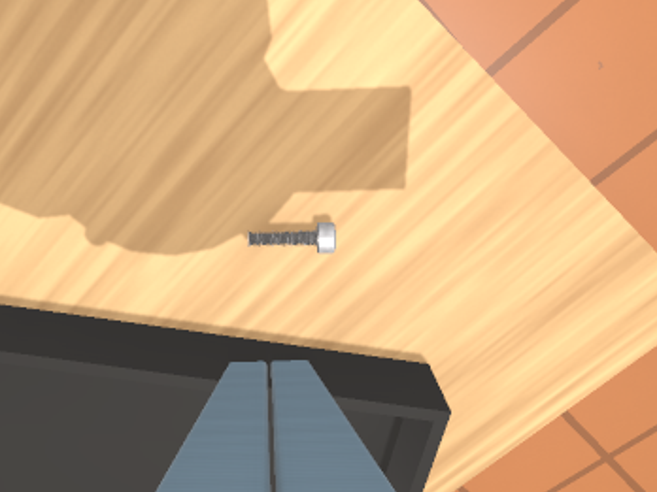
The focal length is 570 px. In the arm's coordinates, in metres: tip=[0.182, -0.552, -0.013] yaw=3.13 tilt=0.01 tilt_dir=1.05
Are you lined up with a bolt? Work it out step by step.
Bolt: at (301, 238)
Spot straight below the gripper: (265, 256)
Offset right in the image: about 0.009 m
Offset up in the image: about 0.007 m
Image right, in the arm's axes = (cos(yaw), sin(yaw)) = (cos(3.13), sin(3.13)) = (-1.000, 0.012)
Image up, in the arm's axes = (-sin(yaw), cos(yaw)) = (-0.012, -1.000)
Move = offset right * image right + offset up * image up = 0.009 * (-1.000, 0.012) + 0.007 * (-0.012, -1.000) = (-0.009, -0.007) m
Goal = tip + move = (0.182, -0.552) + (-0.009, -0.007) = (0.173, -0.559) m
Length of the move = sqrt((-0.009)^2 + (-0.007)^2) = 0.011 m
Lined up (within 0.02 m)? 0.011 < 0.02, so yes
